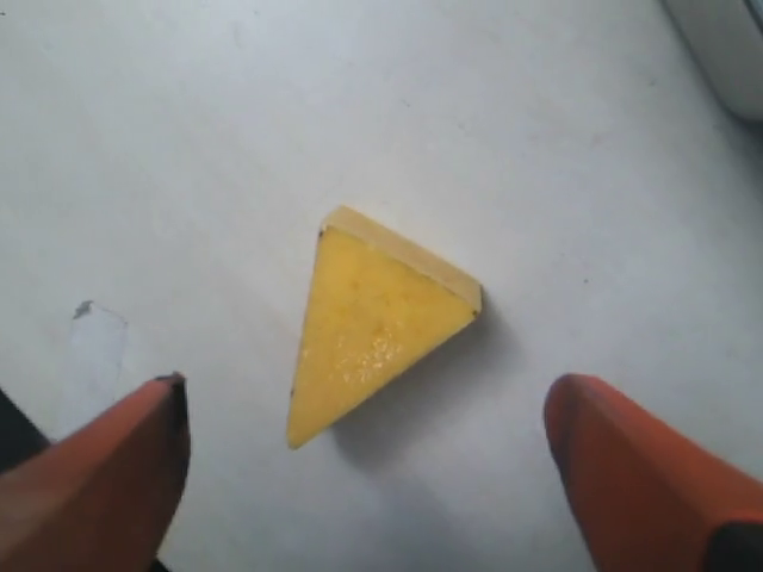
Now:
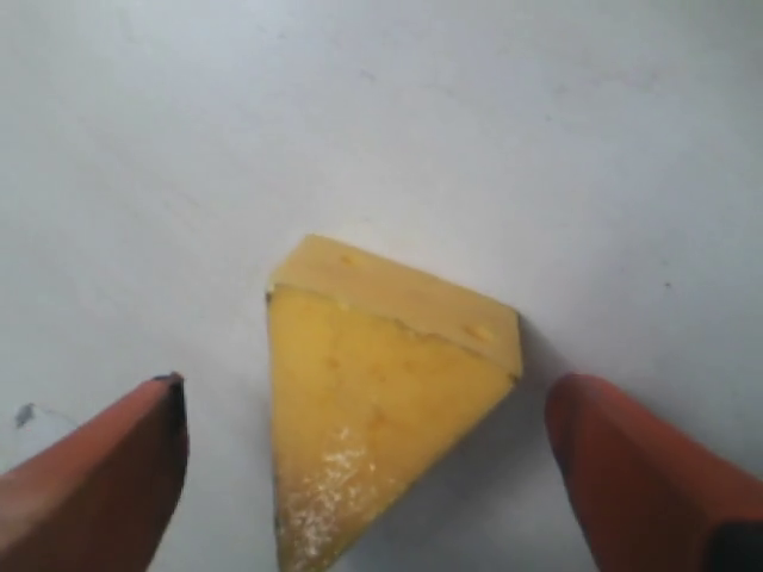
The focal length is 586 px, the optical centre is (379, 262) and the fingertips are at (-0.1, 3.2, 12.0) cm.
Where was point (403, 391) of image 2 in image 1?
[399, 312]
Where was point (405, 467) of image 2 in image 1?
[392, 365]
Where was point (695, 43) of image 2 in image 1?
[628, 122]
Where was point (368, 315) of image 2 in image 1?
[386, 257]
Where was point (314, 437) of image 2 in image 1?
[332, 335]
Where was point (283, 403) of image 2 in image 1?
[315, 307]
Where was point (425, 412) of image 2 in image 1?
[411, 329]
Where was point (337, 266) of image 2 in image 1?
[364, 226]
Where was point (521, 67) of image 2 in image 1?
[510, 117]
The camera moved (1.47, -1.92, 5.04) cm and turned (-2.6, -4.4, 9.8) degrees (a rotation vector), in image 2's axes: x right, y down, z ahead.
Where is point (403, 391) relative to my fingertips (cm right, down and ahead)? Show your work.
Same point in image 1: (399, 312)
Lens distortion: small
Corrected for the turn = (399, 312) rotated by (2.6, 4.4, -9.8) degrees = (450, 278)
Disparity in y = 278 - 391 = -113 px
Pixels from centre = 278 - 262 = 16 px
Depth = (focal length * move down - pixels from centre * move ahead) / disparity = (586 * (-1.92) - 16 * 5.04) / (-113) = (-1125.12 - 80.64) / (-113) = -1205.76 / (-113) = 10.7 cm
Right of the camera = (x - centre x) * depth / focal length = (403 - 379) * 10.7 / 586 = 0.4 cm
Down from the camera = (y - centre y) * depth / focal length = (391 - 262) * 10.7 / 586 = 2.4 cm
Offset = (right, down, depth) - fingertips = (0.4, 2.4, 10.7) - (-0.1, 3.2, 12.0) = (0.5, -0.8, -1.3) cm
Is that point where the fingertips would close? maybe
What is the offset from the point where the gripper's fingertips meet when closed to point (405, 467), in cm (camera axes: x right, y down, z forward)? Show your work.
Same point in image 1: (392, 365)
Lens distortion: small
Corrected for the turn = (392, 365) rotated by (2.6, 4.4, -9.8) degrees = (452, 331)
Disparity in y = 331 - 467 = -136 px
Pixels from centre = 331 - 262 = 69 px
Depth = (focal length * move down - pixels from centre * move ahead) / disparity = (586 * (-1.92) - 69 * 5.04) / (-136) = (-1125.12 - 347.76) / (-136) = -1472.88 / (-136) = 10.8 cm
Right of the camera = (x - centre x) * depth / focal length = (405 - 379) * 10.8 / 586 = 0.5 cm
Down from the camera = (y - centre y) * depth / focal length = (467 - 262) * 10.8 / 586 = 3.8 cm
Offset = (right, down, depth) - fingertips = (0.5, 3.8, 10.8) - (-0.1, 3.2, 12.0) = (0.6, 0.6, -1.2) cm
Is that point where the fingertips would close? yes
